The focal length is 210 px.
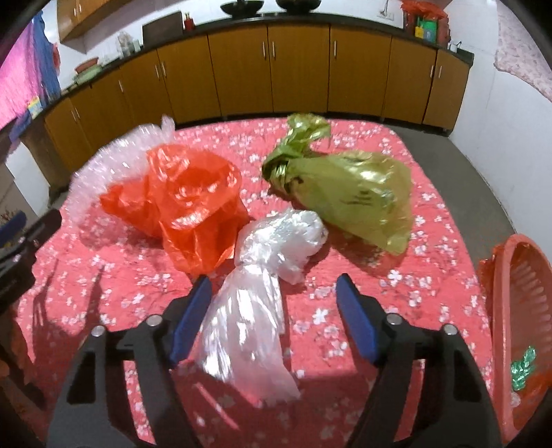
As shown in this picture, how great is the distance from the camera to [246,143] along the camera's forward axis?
23.9 centimetres

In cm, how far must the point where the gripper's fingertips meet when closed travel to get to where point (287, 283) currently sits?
0.7

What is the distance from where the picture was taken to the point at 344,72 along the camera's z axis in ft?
3.406

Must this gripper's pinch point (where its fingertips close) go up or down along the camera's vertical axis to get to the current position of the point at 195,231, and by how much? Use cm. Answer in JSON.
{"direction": "up", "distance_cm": 3.3}

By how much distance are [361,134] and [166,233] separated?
24.9 centimetres

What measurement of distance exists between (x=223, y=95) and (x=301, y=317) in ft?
4.876

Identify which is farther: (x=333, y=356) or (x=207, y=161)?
(x=207, y=161)

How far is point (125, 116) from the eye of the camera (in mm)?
1265

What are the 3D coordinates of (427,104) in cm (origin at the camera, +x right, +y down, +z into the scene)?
(112.5, -88.2, 107.2)

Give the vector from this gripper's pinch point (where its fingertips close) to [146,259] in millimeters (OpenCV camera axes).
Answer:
(-103, -8, 16)

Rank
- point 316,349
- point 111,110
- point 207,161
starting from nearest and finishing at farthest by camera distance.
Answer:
point 316,349 < point 207,161 < point 111,110

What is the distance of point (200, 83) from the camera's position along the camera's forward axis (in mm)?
1135

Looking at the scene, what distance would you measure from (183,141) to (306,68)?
121.0cm

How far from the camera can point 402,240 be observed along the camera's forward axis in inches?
4.82

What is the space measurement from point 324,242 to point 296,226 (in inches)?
1.29

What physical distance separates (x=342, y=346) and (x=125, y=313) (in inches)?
5.82

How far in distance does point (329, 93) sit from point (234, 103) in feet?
2.101

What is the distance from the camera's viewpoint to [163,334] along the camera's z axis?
6.5cm

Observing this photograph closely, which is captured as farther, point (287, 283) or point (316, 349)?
point (287, 283)

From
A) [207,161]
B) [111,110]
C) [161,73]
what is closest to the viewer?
[207,161]

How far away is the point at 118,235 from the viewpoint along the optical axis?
0.162m

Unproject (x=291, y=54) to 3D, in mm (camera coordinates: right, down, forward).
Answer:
(99, -1034, 985)

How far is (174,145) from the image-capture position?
0.400 ft

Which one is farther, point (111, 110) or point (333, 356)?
point (111, 110)

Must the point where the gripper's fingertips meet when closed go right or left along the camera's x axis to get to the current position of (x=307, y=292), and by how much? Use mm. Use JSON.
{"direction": "right", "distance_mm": 19}

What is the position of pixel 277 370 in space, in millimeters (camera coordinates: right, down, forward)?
(1, 68, 82)

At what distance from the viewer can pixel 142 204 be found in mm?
136
